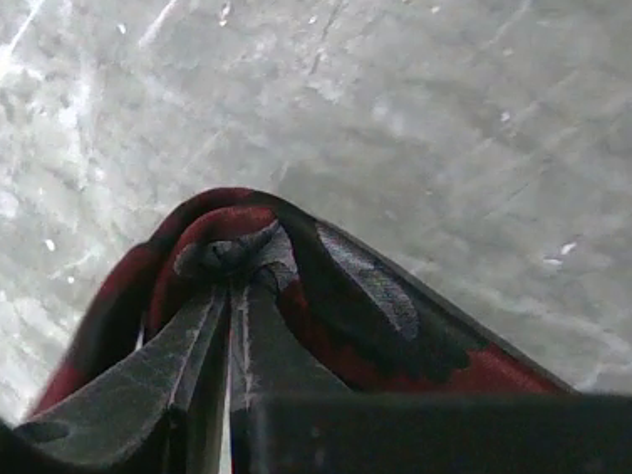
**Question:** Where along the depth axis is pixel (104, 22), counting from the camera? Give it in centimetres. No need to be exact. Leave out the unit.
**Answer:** 16

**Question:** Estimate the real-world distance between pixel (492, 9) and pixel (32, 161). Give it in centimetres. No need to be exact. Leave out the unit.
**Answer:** 13

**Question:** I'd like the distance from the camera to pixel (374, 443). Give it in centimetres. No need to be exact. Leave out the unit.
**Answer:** 3

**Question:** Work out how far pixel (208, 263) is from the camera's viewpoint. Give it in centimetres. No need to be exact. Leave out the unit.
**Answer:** 14

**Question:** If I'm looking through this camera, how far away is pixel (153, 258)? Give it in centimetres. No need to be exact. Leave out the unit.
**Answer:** 14

